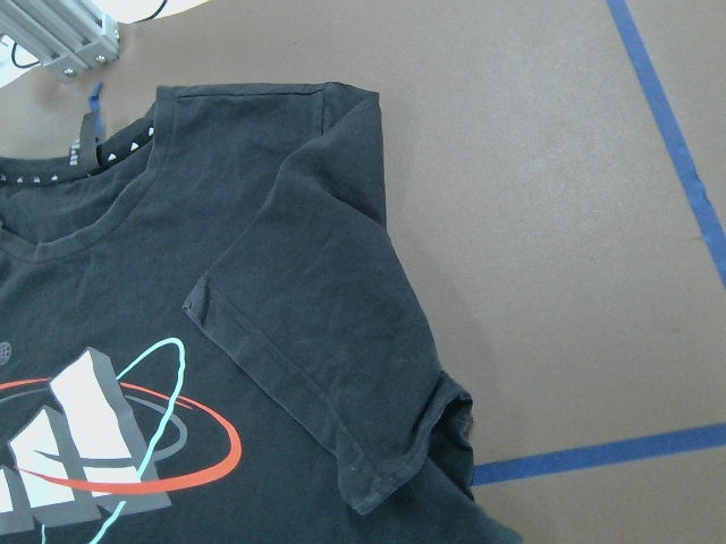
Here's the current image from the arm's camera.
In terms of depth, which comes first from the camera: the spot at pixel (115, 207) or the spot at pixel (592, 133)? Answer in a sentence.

The nearer one is the spot at pixel (592, 133).

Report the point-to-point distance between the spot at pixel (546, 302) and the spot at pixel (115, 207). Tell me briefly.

Around 31.1 cm, point to point.

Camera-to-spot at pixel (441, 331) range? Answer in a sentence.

I'd estimate 30.0 cm.

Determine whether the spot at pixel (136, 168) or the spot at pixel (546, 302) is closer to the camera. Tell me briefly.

Looks like the spot at pixel (546, 302).

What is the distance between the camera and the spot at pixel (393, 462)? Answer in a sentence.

It's roughly 25.8 cm from the lens.

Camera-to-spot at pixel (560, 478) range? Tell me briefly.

Roughly 26.1 cm from the viewpoint.

